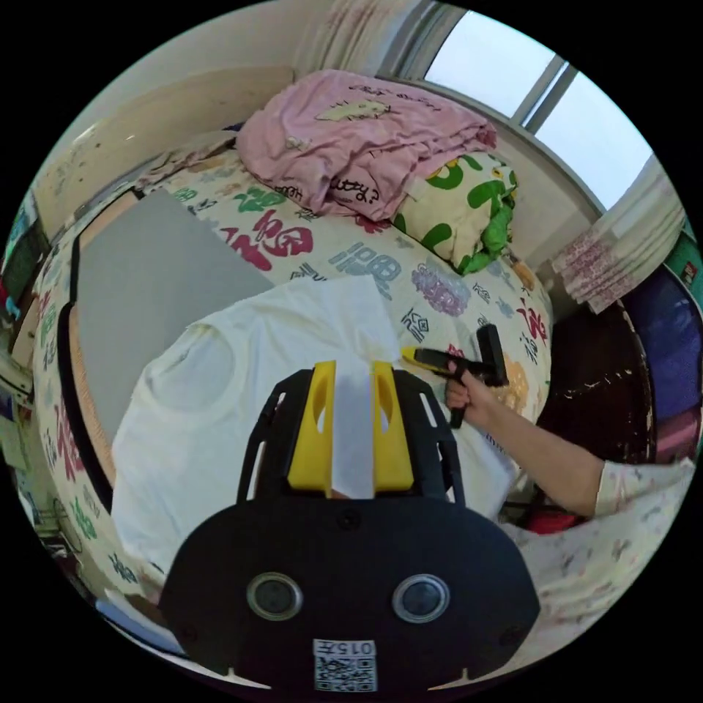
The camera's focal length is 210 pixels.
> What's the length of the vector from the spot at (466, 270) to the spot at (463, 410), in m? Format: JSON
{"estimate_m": 0.516}
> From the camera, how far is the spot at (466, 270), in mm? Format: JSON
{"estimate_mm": 634}
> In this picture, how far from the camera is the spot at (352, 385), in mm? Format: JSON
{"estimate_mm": 395}
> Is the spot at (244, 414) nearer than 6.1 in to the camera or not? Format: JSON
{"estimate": false}
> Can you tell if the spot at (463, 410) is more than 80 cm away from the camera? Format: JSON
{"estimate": false}
